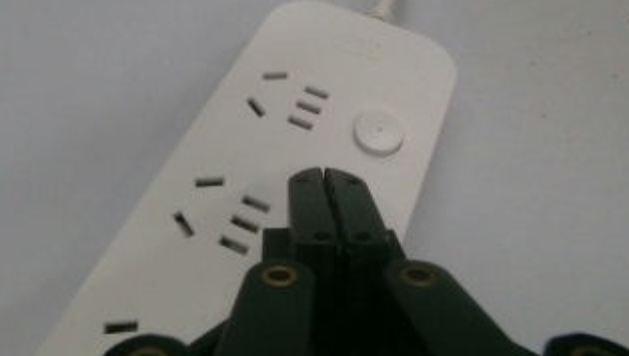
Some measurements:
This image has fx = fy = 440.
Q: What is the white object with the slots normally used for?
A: Powering several electrical devices
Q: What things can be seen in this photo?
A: A white power strip with a round button and a cord lies on a pale surface, with a black gripper in front of it.
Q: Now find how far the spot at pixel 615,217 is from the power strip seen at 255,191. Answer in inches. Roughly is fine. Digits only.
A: 5
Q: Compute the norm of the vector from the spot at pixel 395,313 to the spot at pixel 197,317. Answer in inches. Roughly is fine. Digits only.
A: 2
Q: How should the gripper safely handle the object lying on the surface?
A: Hold it by its outer plastic casing, keep the metal parts of the gripper out of the slots, and avoid pulling on the cord.
